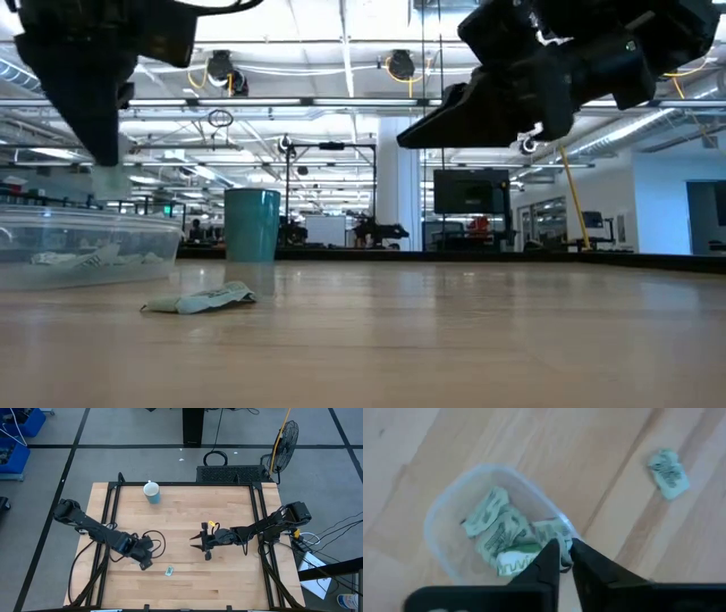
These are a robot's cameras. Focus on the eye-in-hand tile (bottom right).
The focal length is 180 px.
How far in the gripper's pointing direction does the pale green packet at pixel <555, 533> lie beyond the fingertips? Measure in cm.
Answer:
The pale green packet at pixel <555, 533> is 3.3cm ahead.
